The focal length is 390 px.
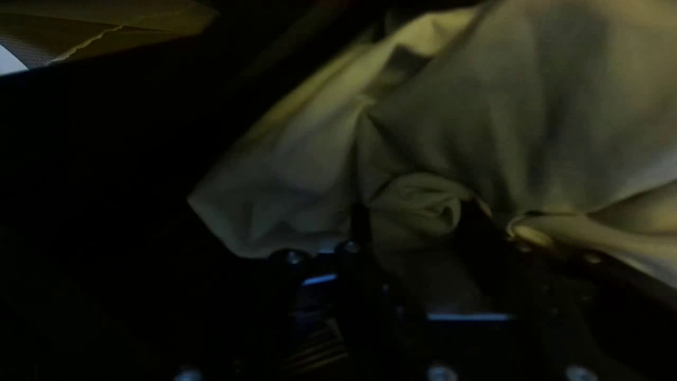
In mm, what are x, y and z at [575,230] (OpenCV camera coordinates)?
(73, 12, 122)

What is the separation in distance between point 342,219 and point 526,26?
0.09 meters

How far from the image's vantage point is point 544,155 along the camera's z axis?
0.386 ft

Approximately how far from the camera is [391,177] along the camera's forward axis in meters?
0.14

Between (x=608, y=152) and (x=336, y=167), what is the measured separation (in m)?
0.08

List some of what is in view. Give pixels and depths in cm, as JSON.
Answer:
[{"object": "white cloth", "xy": [529, 106], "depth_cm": 11.5}]

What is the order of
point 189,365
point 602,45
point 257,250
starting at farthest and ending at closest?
point 257,250, point 602,45, point 189,365

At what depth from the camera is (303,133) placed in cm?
13.5

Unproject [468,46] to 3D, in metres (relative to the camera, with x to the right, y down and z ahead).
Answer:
(0.037, -0.043, 0.114)

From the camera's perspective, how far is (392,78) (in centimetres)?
13.3

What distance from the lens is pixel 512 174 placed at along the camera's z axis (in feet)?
0.40

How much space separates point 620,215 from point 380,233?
0.08 m

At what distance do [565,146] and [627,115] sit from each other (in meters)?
0.02

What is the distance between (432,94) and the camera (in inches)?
4.73

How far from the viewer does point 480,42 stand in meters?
0.11

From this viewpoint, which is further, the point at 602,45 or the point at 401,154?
the point at 401,154

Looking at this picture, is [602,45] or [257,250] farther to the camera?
[257,250]

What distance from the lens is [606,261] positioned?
4.56 inches
